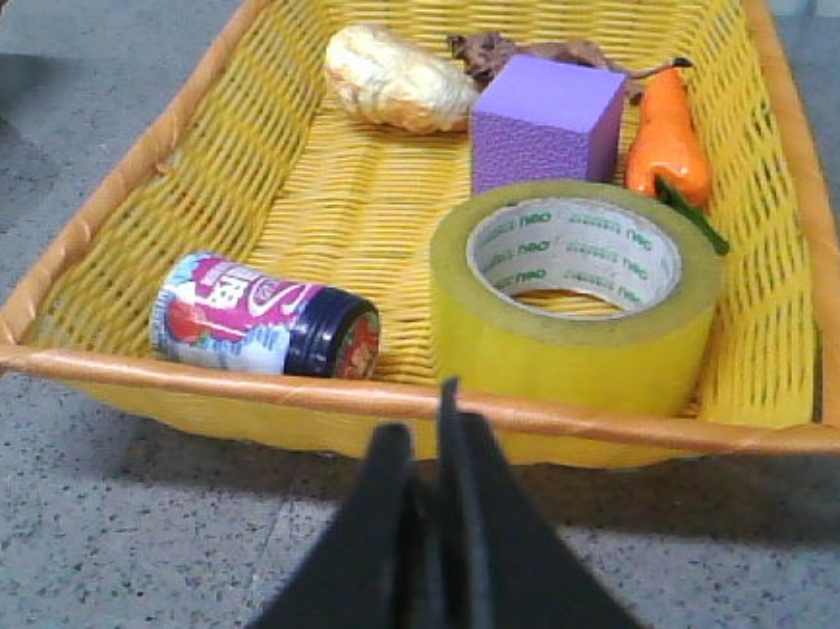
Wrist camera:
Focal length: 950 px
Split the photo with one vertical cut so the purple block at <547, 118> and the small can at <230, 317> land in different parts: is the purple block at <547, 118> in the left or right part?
Right
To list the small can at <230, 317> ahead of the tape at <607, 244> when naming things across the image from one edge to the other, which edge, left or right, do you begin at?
Left
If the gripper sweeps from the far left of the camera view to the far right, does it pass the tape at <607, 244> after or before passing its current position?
After
